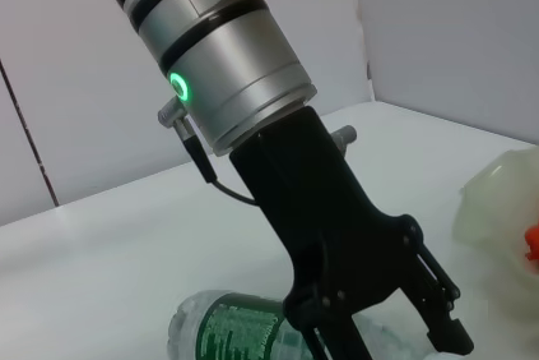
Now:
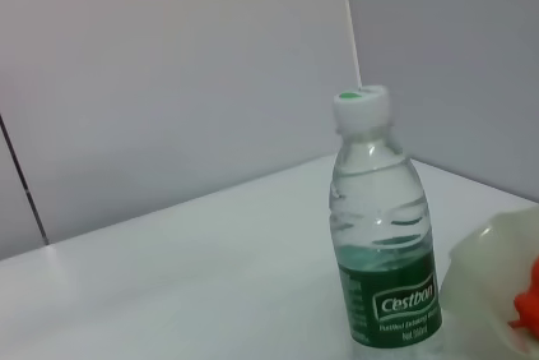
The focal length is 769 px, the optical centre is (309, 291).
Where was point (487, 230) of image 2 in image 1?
[498, 168]
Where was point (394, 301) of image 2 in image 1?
hidden
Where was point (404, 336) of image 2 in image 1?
hidden
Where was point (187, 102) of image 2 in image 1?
hidden
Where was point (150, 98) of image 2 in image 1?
[155, 57]
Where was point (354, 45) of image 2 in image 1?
out of view
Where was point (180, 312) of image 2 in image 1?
[195, 262]
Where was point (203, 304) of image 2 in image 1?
[217, 254]
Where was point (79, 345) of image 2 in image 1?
[98, 296]
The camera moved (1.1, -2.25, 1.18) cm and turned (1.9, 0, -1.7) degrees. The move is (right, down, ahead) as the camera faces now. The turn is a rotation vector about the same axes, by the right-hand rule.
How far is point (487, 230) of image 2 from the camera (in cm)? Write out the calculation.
Same point in image 1: (498, 168)
Lens distortion: small
With the camera's turn undone = (498, 168) rotated by (-1.9, 0, 1.7) degrees = (500, 200)
Parallax in y = 200 - 230 = -30 px
Pixels from centre = 200 - 291 = -91 px
Depth = (focal length * move down - pixels from centre * move ahead) / parallax = (769 * (-2.25) - (-91) * 1.18) / (-30) = (-1730.25 - (-107.38)) / (-30) = -1622.87 / (-30) = 54.1 cm
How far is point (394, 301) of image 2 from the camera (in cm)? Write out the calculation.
Same point in image 1: hidden, so can't triangulate
Depth ≈ 46.4 cm
